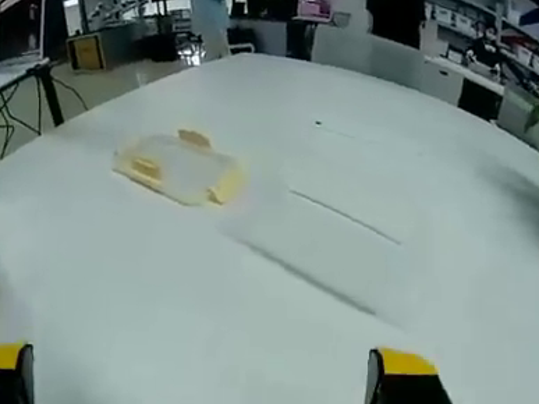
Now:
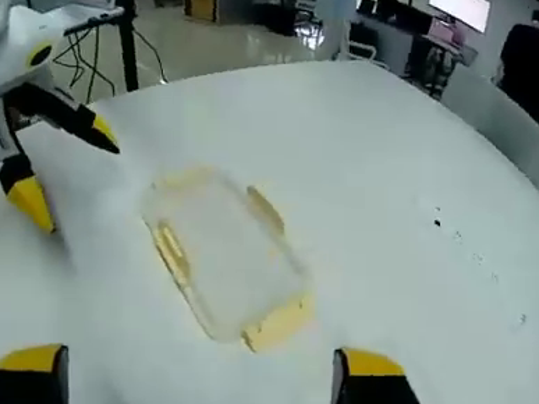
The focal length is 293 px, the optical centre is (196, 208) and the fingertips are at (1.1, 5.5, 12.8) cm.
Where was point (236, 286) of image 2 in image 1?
[191, 178]
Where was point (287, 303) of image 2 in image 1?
[228, 176]
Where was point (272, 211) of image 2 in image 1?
[199, 137]
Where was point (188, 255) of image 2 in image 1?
[157, 163]
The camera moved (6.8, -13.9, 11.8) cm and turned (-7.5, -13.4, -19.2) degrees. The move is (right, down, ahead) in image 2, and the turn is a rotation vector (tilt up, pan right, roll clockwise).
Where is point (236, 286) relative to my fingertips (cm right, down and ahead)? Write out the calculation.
Same point in image 1: (191, 178)
Lens distortion: small
With the camera's turn undone = (191, 178) rotated by (7.5, 13.4, 19.2) degrees = (277, 149)
Shift in y = 149 − 286 = -137 px
Pixels from centre = 149 − 208 = -59 px
Depth = (focal length × move down − pixels from centre × move ahead) ÷ shift = (293 × (-13.9) − (-59) × 11.8) ÷ (-137) = (-4072.7 − (-696.2)) ÷ (-137) = -3376.5 ÷ (-137) = 24.6 cm
Right of the camera ≈ 3.4 cm
Down from the camera ≈ 6.8 cm
From the fingertips = (right, down, depth) − fingertips = (3.4, 6.8, 24.6) − (1.1, 5.5, 12.8) = (2.3, 1.3, 11.8) cm
Would closing now pinch that exact spot? no
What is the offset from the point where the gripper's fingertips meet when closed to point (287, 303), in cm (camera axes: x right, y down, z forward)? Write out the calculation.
Same point in image 1: (228, 176)
Lens distortion: small
With the camera's turn undone = (228, 176) rotated by (7.5, 13.4, 19.2) degrees = (317, 159)
Shift in y = 159 − 303 = -144 px
Pixels from centre = 159 − 208 = -49 px
Depth = (focal length × move down − pixels from centre × move ahead) ÷ shift = (293 × (-13.9) − (-49) × 11.8) ÷ (-144) = (-4072.7 − (-578.2)) ÷ (-144) = -3494.5 ÷ (-144) = 24.3 cm
Right of the camera ≈ 8.1 cm
Down from the camera ≈ 8.4 cm
From the fingertips = (right, down, depth) − fingertips = (8.1, 8.4, 24.3) − (1.1, 5.5, 12.8) = (7.0, 2.9, 11.5) cm
Would closing now pinch that exact spot? no
